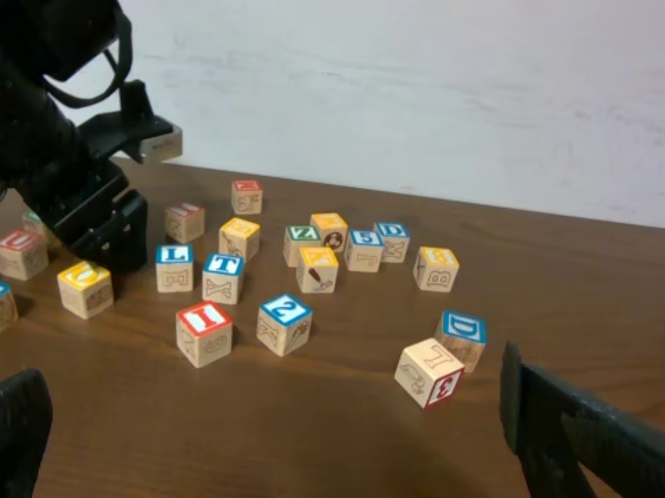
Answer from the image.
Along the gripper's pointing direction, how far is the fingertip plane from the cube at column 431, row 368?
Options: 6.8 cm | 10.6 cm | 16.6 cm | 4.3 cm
16.6 cm
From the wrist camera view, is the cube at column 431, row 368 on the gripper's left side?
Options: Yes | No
No
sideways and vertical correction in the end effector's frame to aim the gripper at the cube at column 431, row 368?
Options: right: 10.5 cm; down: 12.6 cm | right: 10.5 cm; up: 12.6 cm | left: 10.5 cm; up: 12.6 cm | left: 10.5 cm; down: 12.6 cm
right: 10.5 cm; down: 12.6 cm
